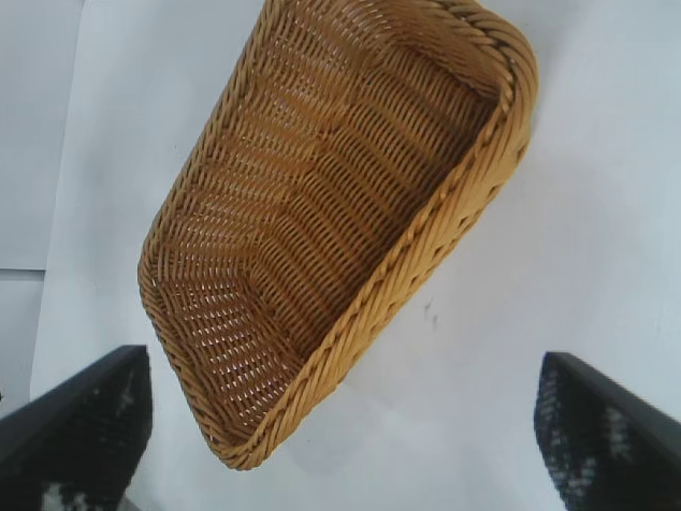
point (x=136, y=64) to point (x=540, y=496) straight line (inches): 21
camera-to-point (x=216, y=72) distance (inches): 19
point (x=112, y=99) z-depth (inches): 24
point (x=365, y=254) camera range (inches): 14
point (x=468, y=449) vs point (x=107, y=207) nearer: point (x=468, y=449)
point (x=216, y=72) to point (x=365, y=254) dist (inches): 9
depth of point (x=136, y=64) (inches): 23
